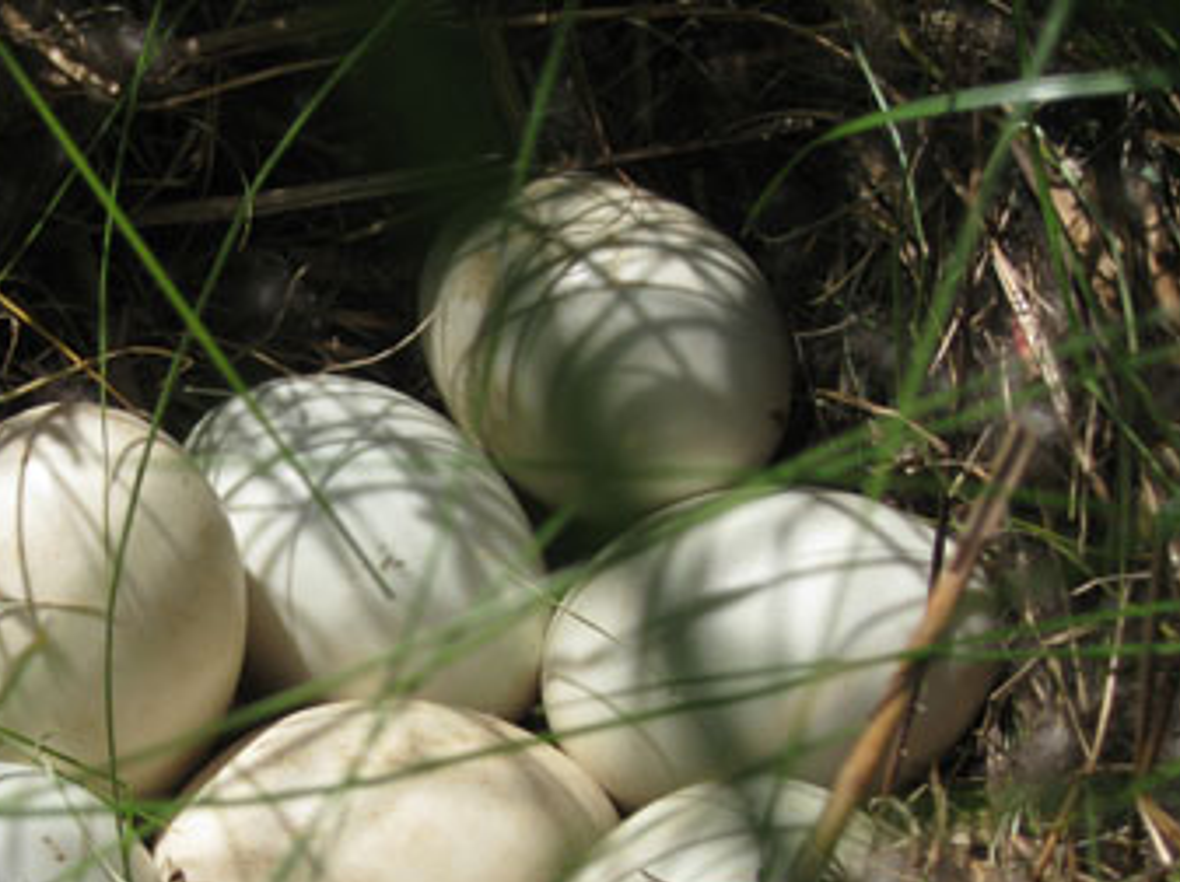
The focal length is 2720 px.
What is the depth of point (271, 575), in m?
0.383
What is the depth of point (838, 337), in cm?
40.4
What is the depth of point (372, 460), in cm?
38.1
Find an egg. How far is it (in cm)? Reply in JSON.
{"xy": [758, 645], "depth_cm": 35.7}
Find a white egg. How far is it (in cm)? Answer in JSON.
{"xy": [390, 834], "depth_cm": 35.2}
